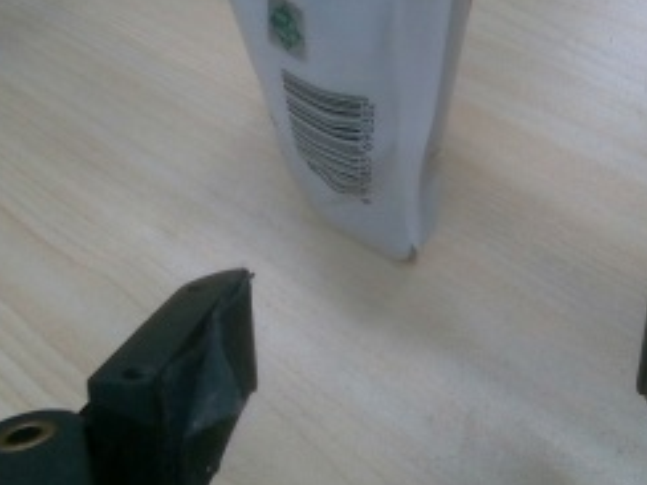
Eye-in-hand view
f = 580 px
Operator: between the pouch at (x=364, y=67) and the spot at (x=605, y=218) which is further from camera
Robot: Probably the spot at (x=605, y=218).
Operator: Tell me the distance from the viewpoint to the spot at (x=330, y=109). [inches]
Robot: About 5.5 inches.
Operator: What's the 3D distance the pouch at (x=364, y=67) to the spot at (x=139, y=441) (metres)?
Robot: Straight line: 0.092 metres.
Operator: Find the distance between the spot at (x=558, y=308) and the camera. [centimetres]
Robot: I'd estimate 14.4 centimetres.
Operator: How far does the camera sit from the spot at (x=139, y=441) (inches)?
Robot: It's about 2.7 inches away.
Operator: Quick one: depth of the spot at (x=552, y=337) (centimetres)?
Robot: 13.9 centimetres from the camera.
